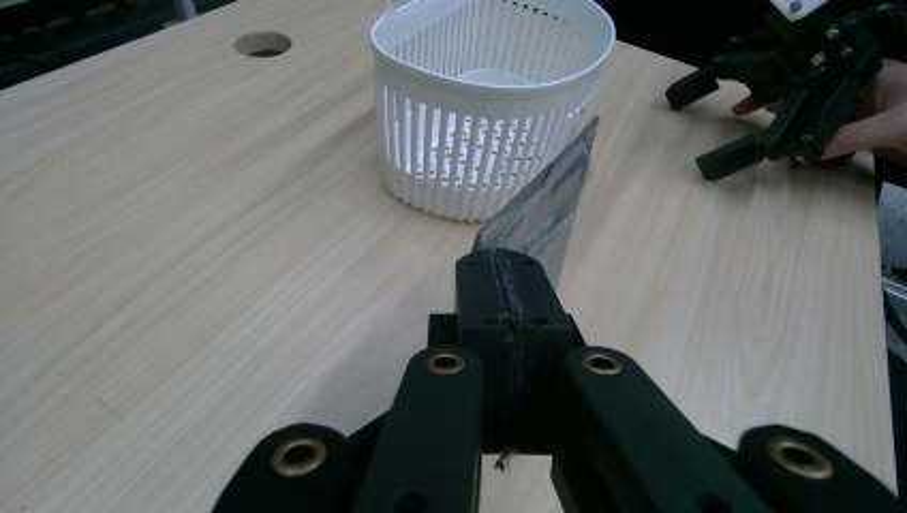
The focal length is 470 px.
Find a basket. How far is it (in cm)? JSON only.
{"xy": [486, 101], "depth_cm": 22.4}
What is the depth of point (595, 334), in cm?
25.8
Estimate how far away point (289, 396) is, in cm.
21.8
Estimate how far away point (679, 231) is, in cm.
31.9
